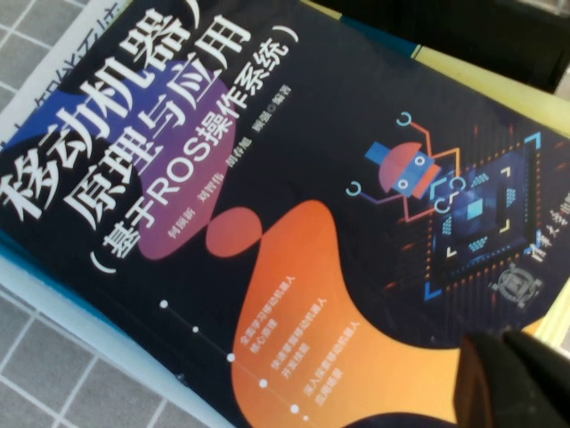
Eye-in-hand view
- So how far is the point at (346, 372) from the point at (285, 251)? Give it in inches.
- 2.2 inches
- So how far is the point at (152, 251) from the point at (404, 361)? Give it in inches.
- 4.6 inches
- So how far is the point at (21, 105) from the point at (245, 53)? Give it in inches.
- 5.8 inches
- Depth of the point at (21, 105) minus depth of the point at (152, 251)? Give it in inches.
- 3.2 inches
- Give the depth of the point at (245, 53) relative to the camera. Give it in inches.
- 10.3 inches
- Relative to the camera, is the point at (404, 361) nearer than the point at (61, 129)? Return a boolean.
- True
